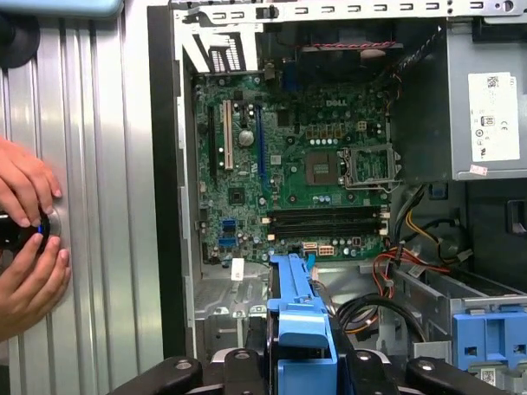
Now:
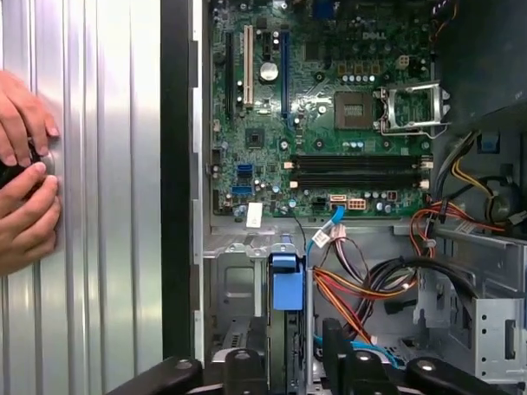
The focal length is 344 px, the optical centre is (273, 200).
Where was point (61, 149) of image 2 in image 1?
[65, 207]
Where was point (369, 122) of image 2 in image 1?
[335, 178]
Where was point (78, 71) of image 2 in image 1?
[78, 139]
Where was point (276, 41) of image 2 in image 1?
[251, 112]
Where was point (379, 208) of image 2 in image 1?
[346, 252]
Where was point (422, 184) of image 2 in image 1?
[381, 232]
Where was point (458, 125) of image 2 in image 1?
[409, 180]
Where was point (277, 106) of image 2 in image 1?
[254, 167]
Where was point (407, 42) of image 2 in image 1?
[365, 108]
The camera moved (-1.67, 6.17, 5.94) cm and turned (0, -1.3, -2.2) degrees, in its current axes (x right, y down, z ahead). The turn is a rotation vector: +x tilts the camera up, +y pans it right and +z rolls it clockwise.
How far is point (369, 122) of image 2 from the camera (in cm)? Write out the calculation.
In image 1: (335, 178)
Lens distortion: small
Corrected for the turn = (335, 178) rotated by (0, 1.3, 2.2) degrees = (344, 180)
Disparity in y = 180 - 122 = 58 px
Pixels from centre = 180 - 200 = -20 px
Depth = (focal length * move down - pixels from centre * move ahead) / disparity = (344 * 6.17 - (-20) * 5.94) / 58 = (2122.48 - (-118.8)) / 58 = 2241.28 / 58 = 38.6 cm
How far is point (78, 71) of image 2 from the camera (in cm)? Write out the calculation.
In image 1: (78, 139)
Lens distortion: small
Corrected for the turn = (78, 139) rotated by (0, 1.3, 2.2) degrees = (91, 133)
Disparity in y = 133 - 71 = 62 px
Pixels from centre = 133 - 200 = -67 px
Depth = (focal length * move down - pixels from centre * move ahead) / disparity = (344 * 6.17 - (-67) * 5.94) / 62 = (2122.48 - (-397.98)) / 62 = 2520.46 / 62 = 40.7 cm
